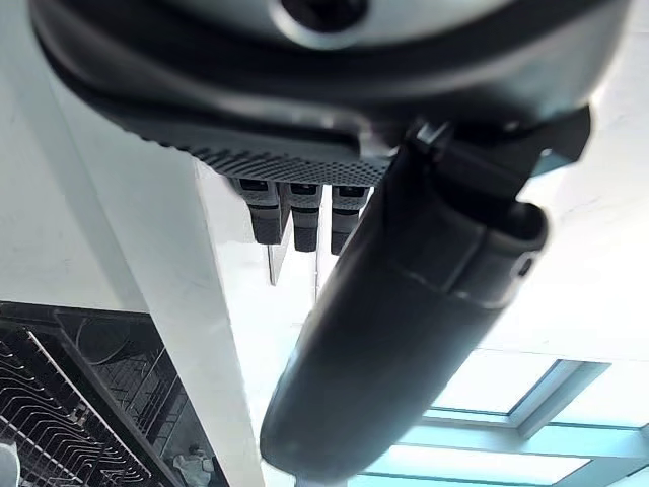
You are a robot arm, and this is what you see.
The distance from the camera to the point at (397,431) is 65 mm.
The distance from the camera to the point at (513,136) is 51 mm.
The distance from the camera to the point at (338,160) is 63 mm.
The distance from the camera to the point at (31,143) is 149 mm.
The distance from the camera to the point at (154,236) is 171 mm.
